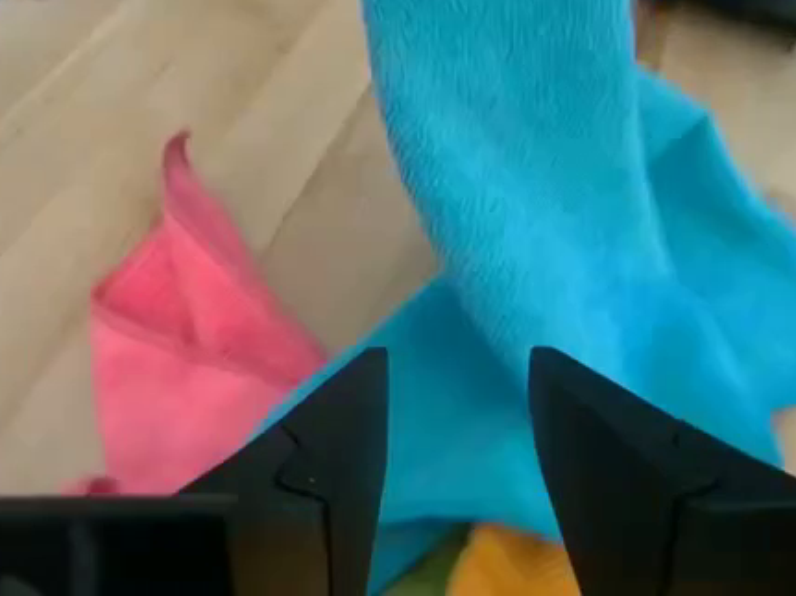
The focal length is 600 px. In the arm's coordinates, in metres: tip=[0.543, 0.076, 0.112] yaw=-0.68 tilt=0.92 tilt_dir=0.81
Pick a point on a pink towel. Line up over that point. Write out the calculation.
Pink towel: pixel (204, 355)
Going straight down, the gripper lands at: (404, 497)
Gap right in the picture ≈ -0.073 m
Gap up in the picture ≈ 0.043 m
Picture right, in the arm's axes = (cos(yaw), sin(yaw)) = (cos(-0.68), sin(-0.68)) = (0.778, -0.629)
Picture up, in the arm's axes = (-sin(yaw), cos(yaw)) = (0.629, 0.778)
Move = gap right × picture right + gap up × picture up = -0.073 × (0.778, -0.629) + 0.043 × (0.629, 0.778) = (-0.030, 0.079) m
Goal = tip + move = (0.543, 0.076) + (-0.030, 0.079) = (0.513, 0.155) m
Distance to move = √((-0.030)² + 0.079²) = 0.085 m
Lined up before moving (within 0.02 m)? 0.085 ≥ 0.02, so no
